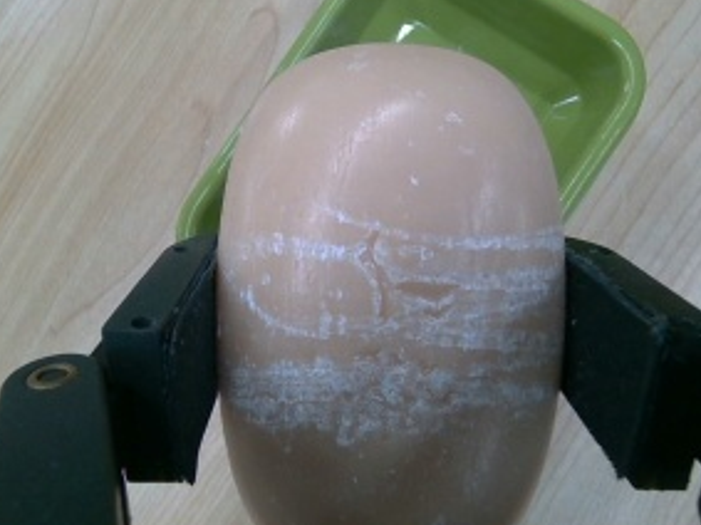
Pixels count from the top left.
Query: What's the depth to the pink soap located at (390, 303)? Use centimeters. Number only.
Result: 7.4
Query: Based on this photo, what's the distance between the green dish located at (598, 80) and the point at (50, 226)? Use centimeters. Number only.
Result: 18.8
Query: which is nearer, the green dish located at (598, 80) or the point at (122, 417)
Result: point at (122, 417)
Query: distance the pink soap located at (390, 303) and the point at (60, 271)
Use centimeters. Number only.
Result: 15.7
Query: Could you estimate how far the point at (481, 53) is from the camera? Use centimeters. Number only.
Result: 17.9
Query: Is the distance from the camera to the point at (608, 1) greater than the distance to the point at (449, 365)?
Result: Yes.
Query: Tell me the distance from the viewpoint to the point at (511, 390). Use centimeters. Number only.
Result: 8.0
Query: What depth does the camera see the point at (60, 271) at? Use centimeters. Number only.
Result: 18.7
